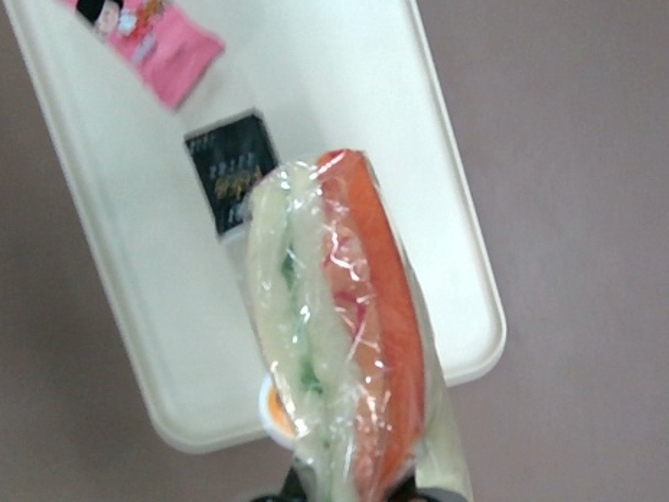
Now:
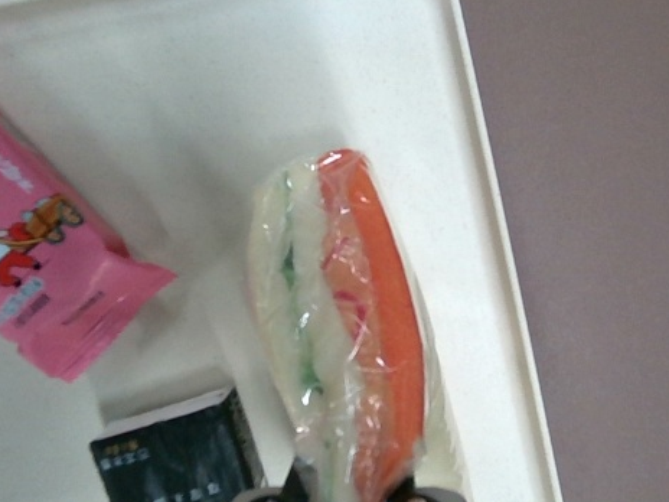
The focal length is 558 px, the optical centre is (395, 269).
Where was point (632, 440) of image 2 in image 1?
[518, 146]
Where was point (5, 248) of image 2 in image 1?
[134, 20]
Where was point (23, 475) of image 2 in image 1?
[147, 177]
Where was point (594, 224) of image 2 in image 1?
[481, 2]
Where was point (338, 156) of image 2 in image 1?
moved
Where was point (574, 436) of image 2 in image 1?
[478, 143]
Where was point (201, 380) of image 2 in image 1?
[243, 114]
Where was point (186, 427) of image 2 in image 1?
[234, 124]
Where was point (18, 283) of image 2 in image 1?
[141, 39]
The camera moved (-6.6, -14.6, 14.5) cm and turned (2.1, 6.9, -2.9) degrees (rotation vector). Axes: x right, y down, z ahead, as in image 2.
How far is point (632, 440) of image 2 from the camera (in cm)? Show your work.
Match in image 1: (518, 146)
Lens distortion: small
Without the rotation = (518, 146) rotated by (-2.1, -6.9, 2.9) degrees = (454, 174)
Parallax in y = 174 - 440 = -266 px
Pixels from centre = 174 - 269 = -95 px
Depth = (focal length × move down - pixels from centre × move ahead) / parallax = (558 × (-14.6) - (-95) × 14.5) / (-266) = (-8146.8 - (-1377.5)) / (-266) = -6769.3 / (-266) = 25.4 cm
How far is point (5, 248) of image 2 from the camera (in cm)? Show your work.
Match in image 1: (134, 20)
Lens distortion: small
Without the rotation = (134, 20) rotated by (-2.1, -6.9, 2.9) degrees = (66, 14)
Parallax in y = 14 - 248 = -234 px
Pixels from centre = 14 - 269 = -255 px
Depth = (focal length × move down - pixels from centre × move ahead) / parallax = (558 × (-14.6) - (-255) × 14.5) / (-234) = (-8146.8 - (-3697.5)) / (-234) = -4449.3 / (-234) = 19.0 cm
